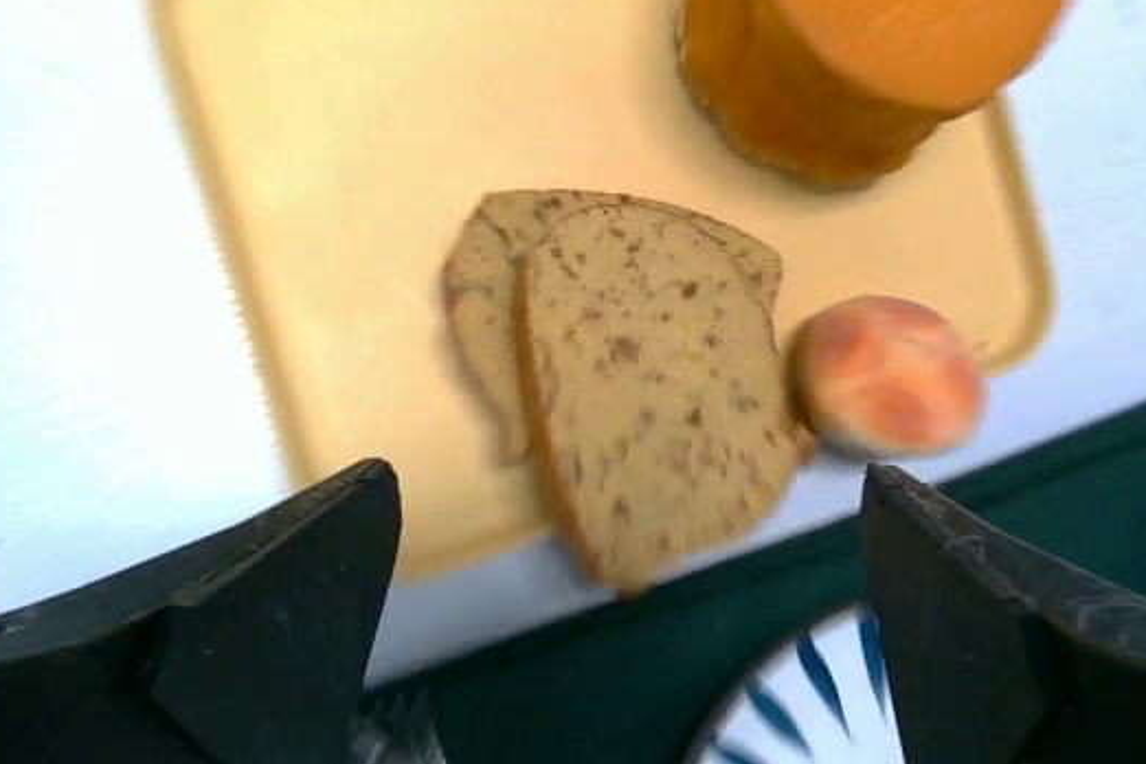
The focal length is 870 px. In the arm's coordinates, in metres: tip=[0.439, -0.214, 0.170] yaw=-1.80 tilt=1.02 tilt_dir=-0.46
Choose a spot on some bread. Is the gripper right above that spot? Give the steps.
Bread: pixel (646, 343)
Where the gripper would land: (487, 475)
Gap right in the image ≈ 0.039 m
Gap up in the image ≈ 0.040 m
Image right, in the arm's axes = (cos(yaw), sin(yaw)) = (cos(-1.80), sin(-1.80)) = (-0.227, -0.974)
Image up, in the arm's axes = (-sin(yaw), cos(yaw)) = (0.974, -0.227)
Move = gap right × image right + gap up × image up = 0.039 × (-0.227, -0.974) + 0.040 × (0.974, -0.227) = (0.030, -0.047) m
New position = tip + move = (0.439, -0.214) + (0.030, -0.047) = (0.469, -0.261) m
Length of the move = √(0.030² + (-0.047)²) = 0.056 m
Lined up (within 0.02 m)? 0.056 ≥ 0.02, so no
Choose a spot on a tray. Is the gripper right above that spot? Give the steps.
Tray: pixel (389, 58)
Where the gripper would land: (487, 475)
Gap right in the image ≈ -0.037 m
Gap up in the image ≈ 0.135 m
Image right, in the arm's axes = (cos(yaw), sin(yaw)) = (cos(-1.80), sin(-1.80)) = (-0.227, -0.974)
Image up, in the arm's axes = (-sin(yaw), cos(yaw)) = (0.974, -0.227)
Move = gap right × image right + gap up × image up = -0.037 × (-0.227, -0.974) + 0.135 × (0.974, -0.227) = (0.140, 0.005) m
New position = tip + move = (0.439, -0.214) + (0.140, 0.005) = (0.579, -0.209) m
Length of the move = √(0.140² + 0.005²) = 0.140 m
Lined up (within 0.02 m)? 0.140 ≥ 0.02, so no
